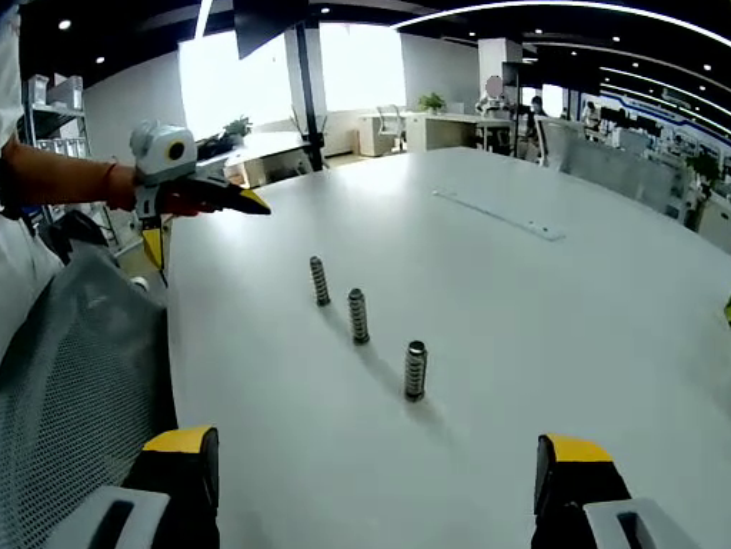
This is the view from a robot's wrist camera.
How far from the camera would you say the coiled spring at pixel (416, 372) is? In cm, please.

21.2

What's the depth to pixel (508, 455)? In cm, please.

17.5

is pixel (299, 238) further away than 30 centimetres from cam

Yes.

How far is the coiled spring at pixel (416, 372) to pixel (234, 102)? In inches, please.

176.9

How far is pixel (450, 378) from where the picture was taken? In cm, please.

24.4

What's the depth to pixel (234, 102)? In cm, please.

345.7

